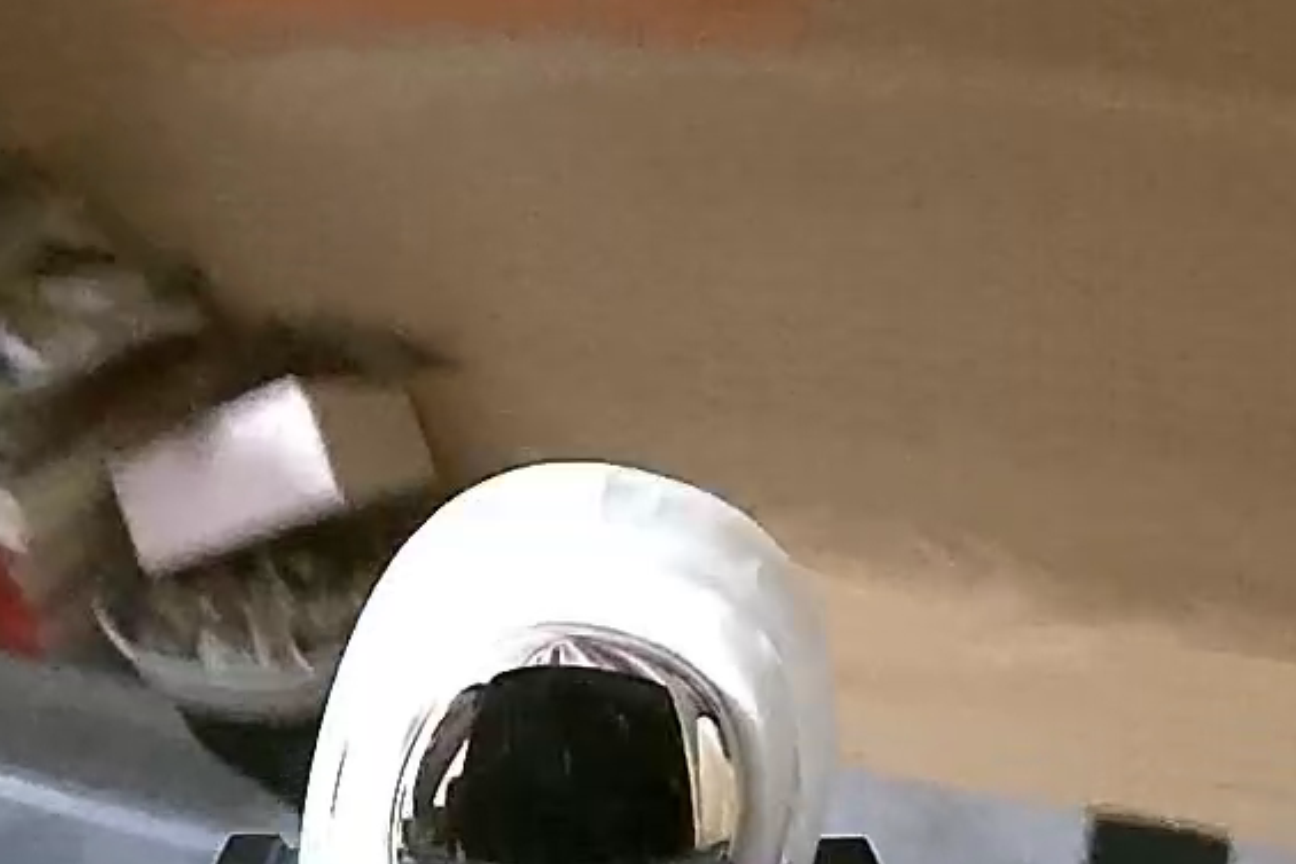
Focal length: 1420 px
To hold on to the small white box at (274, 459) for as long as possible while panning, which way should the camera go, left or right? left
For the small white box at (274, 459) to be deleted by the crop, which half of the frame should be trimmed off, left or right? left
